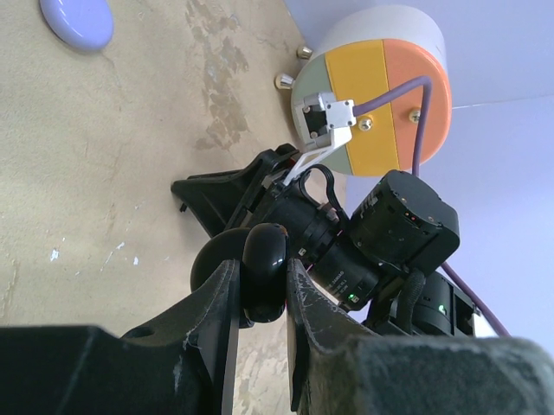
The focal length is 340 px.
Tell me which of the spot at pixel x=55, y=62 and the spot at pixel x=486, y=25 sits nearer to the lens.
A) the spot at pixel x=55, y=62
B) the spot at pixel x=486, y=25
A
Tell me which of the spot at pixel x=392, y=25 and the spot at pixel x=406, y=208 sits nearer to the lens.
A) the spot at pixel x=406, y=208
B) the spot at pixel x=392, y=25
A
Tell me which of the spot at pixel x=158, y=234 and the spot at pixel x=495, y=52 sits nearer to the lens.
A) the spot at pixel x=495, y=52
B) the spot at pixel x=158, y=234
B
Say the depth of the spot at pixel x=52, y=147.
A) 23.7 cm
B) 15.9 cm
A
